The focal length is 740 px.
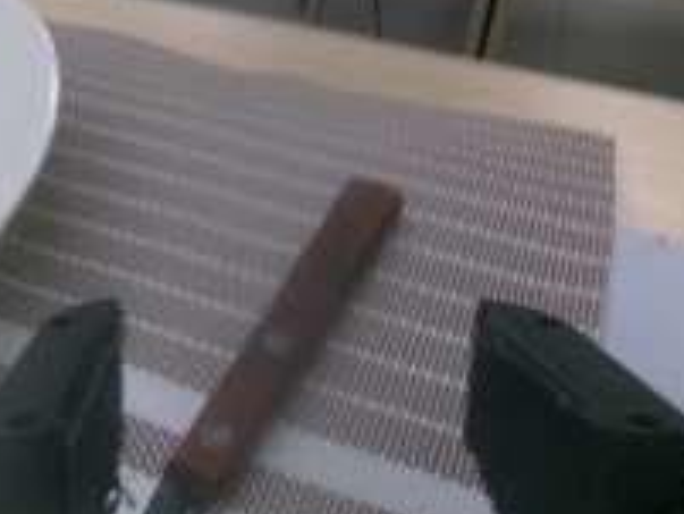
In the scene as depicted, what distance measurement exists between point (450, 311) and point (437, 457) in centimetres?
4.1

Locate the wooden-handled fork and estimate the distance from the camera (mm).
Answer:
(260, 369), 156 mm

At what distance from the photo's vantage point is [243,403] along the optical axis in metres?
0.149

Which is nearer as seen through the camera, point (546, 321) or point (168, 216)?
point (546, 321)

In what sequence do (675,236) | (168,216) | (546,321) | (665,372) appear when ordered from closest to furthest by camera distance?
1. (546,321)
2. (665,372)
3. (168,216)
4. (675,236)

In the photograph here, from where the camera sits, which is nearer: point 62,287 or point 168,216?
point 62,287

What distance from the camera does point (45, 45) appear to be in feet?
0.603

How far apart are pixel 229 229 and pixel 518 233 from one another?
76mm

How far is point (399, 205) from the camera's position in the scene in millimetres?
201

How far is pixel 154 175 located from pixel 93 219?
24 millimetres

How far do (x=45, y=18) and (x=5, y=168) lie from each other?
16.0cm

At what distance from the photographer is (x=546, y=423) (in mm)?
84

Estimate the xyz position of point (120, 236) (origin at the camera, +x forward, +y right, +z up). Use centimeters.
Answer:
(19.0, -5.8, 0.5)

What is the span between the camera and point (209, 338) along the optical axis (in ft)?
0.553

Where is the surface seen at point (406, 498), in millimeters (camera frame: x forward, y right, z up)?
(145, 12, -47)

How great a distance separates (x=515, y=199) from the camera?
215 mm

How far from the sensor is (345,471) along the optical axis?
14.8 cm

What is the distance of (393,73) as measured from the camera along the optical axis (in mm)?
284
